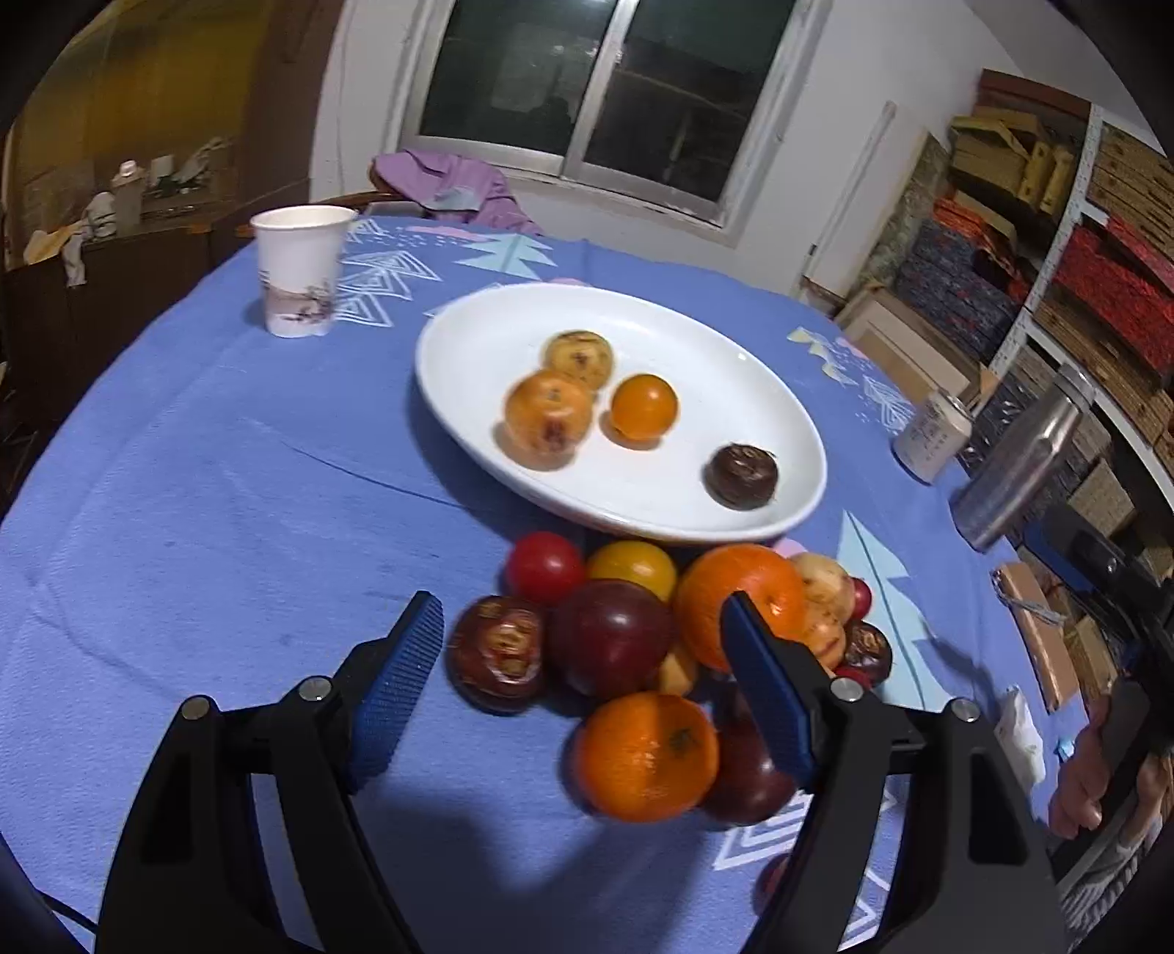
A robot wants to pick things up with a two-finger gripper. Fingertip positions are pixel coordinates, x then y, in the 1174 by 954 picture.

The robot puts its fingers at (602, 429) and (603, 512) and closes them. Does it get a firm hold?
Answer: No

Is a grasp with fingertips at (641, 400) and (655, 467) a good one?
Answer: Yes

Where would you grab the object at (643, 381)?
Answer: [[573, 407], [693, 445]]

